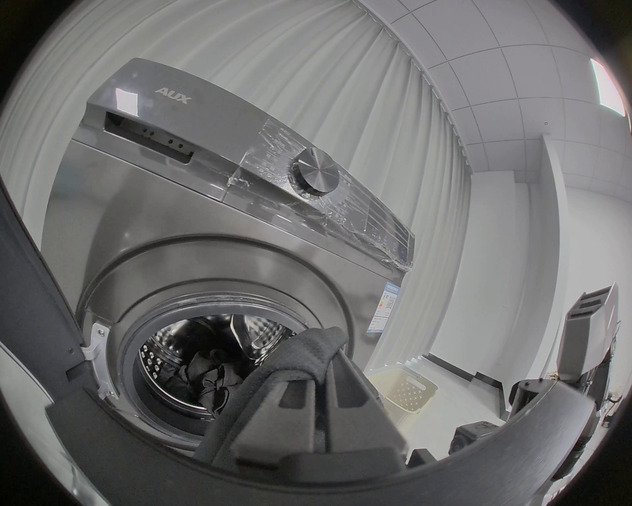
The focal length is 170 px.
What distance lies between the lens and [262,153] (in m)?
0.164

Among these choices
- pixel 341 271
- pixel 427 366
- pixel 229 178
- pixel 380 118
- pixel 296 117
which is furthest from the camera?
pixel 427 366

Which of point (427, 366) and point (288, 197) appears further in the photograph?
point (427, 366)

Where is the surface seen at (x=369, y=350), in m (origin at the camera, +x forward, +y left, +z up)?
(0.342, -0.123, -0.219)

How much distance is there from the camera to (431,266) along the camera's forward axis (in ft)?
4.366

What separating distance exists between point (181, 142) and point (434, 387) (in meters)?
1.122

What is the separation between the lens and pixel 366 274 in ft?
0.930

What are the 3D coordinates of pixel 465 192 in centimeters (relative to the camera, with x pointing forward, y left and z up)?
(172.5, -199.9, 80.6)

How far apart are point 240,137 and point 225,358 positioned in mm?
490

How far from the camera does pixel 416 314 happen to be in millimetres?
1339

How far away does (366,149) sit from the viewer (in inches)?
30.74

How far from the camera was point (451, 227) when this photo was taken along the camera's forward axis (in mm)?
1498

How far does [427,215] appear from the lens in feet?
3.812

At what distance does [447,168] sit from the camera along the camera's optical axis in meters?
1.320

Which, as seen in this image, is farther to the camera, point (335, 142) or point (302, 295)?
point (335, 142)

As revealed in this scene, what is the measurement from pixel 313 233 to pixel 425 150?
144.8cm

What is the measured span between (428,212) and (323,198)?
1315 mm

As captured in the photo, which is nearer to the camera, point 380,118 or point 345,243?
point 345,243

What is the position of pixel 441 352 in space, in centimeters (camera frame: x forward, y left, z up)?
(169.8, -165.1, -130.2)

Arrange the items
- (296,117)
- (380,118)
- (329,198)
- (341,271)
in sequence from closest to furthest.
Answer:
(329,198) → (341,271) → (296,117) → (380,118)

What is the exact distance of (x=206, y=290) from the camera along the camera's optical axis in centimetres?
17.0

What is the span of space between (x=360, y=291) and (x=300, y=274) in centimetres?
12.0

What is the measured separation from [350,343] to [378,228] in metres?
0.223
